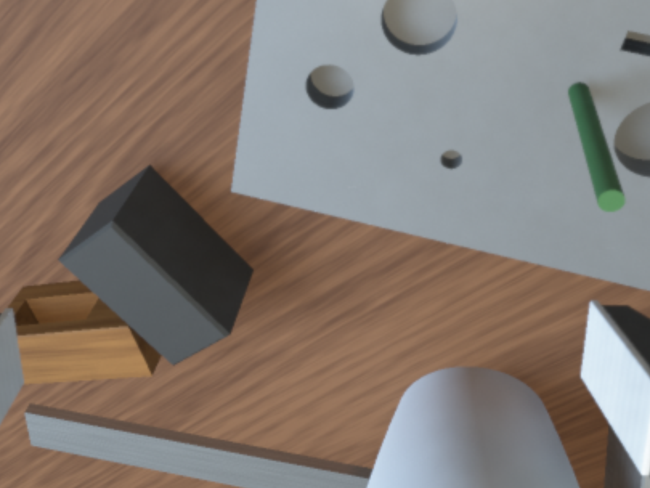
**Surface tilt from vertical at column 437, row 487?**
7°

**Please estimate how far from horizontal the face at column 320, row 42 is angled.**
0°

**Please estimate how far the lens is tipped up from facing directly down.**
38°

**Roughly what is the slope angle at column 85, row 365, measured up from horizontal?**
0°

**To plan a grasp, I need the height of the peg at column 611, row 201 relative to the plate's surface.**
5 centimetres

